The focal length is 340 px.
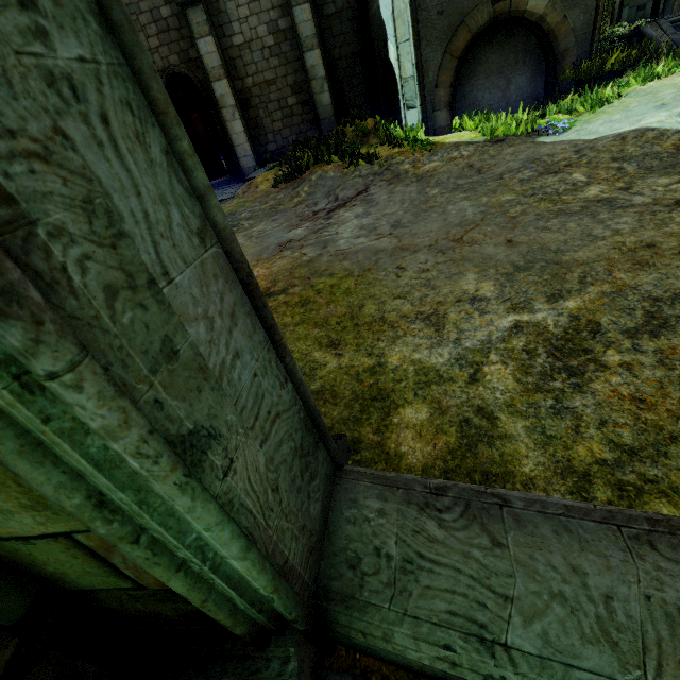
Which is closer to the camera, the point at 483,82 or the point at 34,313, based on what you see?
the point at 34,313

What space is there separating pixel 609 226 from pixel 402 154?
5.33 m

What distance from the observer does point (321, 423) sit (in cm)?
161

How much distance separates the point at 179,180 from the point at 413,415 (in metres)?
2.04

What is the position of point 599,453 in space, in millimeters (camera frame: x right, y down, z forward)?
(1443, 629, 1889)

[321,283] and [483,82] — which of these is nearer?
[321,283]

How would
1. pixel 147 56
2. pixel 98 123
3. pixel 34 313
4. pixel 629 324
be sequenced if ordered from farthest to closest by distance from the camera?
pixel 629 324 → pixel 147 56 → pixel 98 123 → pixel 34 313

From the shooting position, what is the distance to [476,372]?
2590 mm

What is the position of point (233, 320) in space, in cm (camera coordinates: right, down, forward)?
(-33, -6, 104)

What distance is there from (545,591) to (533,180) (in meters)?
5.66

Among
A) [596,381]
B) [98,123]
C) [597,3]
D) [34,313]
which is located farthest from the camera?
[597,3]

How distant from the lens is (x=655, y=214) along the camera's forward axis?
139 inches

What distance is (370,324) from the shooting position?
338 centimetres

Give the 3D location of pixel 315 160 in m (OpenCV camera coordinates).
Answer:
(-0.70, -5.05, 9.59)

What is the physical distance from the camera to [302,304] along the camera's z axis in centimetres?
389

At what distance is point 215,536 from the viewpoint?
0.84m

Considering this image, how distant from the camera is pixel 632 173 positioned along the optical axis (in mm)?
4484

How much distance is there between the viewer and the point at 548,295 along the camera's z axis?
301cm

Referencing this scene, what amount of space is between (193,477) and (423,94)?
1048cm

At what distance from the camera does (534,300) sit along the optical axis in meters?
3.02

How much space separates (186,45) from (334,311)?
13.5 meters

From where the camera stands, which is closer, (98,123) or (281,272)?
(98,123)

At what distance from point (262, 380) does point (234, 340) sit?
208 mm
